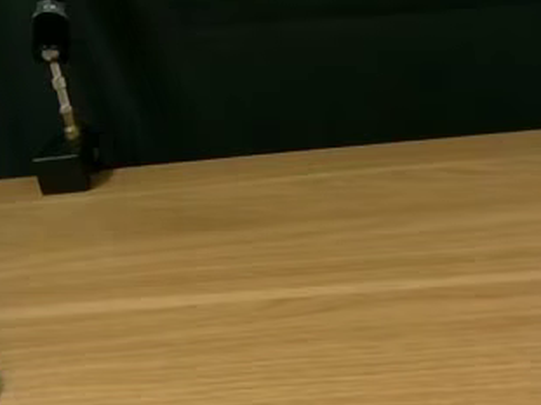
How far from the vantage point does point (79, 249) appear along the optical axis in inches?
19.78

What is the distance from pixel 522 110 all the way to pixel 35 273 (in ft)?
1.668

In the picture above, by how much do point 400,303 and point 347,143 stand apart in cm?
37.0

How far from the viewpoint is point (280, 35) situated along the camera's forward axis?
705 mm

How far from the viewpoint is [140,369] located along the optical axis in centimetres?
36.5

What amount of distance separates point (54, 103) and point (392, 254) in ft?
1.459

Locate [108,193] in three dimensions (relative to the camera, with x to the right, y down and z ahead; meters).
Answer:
(-0.142, -0.007, 0.590)

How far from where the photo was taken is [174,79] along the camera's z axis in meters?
0.734

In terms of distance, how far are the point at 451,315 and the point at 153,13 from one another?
18.55 inches

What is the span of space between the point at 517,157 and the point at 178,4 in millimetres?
364

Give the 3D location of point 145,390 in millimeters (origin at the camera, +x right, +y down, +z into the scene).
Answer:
(-66, 100, 349)

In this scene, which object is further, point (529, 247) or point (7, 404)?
point (529, 247)

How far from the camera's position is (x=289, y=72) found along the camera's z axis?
720mm

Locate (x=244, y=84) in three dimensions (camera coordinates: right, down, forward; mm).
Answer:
(-28, -124, 730)

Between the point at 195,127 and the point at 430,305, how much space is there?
42.7 centimetres

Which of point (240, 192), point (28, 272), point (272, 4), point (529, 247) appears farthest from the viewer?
point (272, 4)

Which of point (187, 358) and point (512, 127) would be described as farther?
point (512, 127)

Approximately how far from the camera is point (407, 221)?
1.594 feet

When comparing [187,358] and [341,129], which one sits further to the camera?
[341,129]

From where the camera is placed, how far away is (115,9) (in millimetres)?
709

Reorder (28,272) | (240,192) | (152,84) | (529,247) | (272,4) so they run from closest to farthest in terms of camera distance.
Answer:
(529,247) → (28,272) → (240,192) → (272,4) → (152,84)

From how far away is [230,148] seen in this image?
0.761m

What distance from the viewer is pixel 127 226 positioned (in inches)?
20.79
